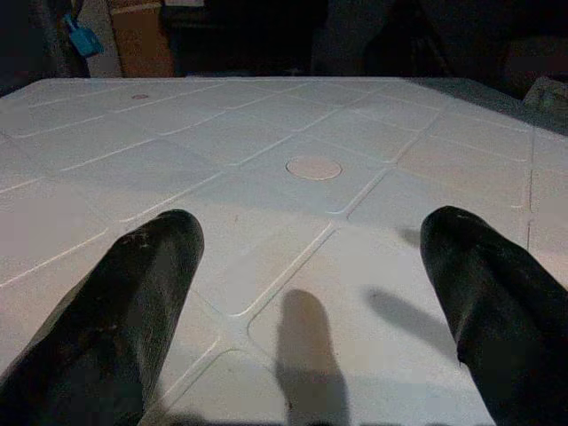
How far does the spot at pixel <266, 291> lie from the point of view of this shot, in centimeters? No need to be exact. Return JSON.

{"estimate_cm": 18}

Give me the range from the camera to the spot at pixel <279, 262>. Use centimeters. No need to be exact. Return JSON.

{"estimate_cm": 20}

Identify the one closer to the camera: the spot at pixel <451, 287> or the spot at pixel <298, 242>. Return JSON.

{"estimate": "spot at pixel <451, 287>"}

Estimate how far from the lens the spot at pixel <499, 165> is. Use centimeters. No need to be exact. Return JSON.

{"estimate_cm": 34}

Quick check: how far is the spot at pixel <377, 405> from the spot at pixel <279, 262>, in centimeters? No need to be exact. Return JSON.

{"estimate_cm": 9}

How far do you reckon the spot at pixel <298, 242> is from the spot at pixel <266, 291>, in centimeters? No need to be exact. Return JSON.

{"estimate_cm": 5}

